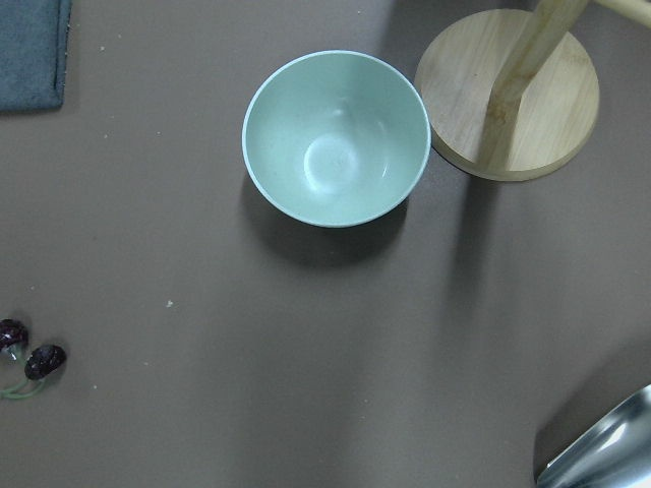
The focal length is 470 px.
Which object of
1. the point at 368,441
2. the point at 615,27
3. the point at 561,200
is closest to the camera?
the point at 368,441

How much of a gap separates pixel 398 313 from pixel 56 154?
317mm

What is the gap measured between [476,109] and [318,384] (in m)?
0.25

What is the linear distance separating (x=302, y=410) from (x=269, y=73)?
27.9 cm

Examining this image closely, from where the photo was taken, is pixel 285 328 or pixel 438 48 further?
pixel 438 48

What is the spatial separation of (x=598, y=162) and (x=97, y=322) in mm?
420

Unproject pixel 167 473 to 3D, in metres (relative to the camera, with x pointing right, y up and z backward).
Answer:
(-0.118, -0.171, -0.347)

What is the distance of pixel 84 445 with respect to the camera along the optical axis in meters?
0.35

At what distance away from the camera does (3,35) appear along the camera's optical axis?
41.4 centimetres

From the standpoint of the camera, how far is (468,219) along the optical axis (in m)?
0.37

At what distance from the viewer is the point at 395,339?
0.36 metres

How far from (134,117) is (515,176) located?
0.32 meters

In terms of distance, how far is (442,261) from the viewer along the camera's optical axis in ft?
1.21

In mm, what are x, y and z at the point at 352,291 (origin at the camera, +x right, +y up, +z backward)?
(20, -38, -367)

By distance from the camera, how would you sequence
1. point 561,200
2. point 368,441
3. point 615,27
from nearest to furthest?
point 368,441 → point 561,200 → point 615,27

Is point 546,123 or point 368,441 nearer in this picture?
point 368,441

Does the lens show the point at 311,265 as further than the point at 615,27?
No

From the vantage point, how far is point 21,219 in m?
0.39

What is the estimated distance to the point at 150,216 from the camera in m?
0.39

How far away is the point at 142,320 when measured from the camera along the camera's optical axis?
1.215 feet

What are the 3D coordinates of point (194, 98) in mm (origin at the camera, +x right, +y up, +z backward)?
(-114, 125, -405)

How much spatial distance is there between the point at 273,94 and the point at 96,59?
0.19 metres

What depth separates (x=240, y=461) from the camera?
1.137 ft
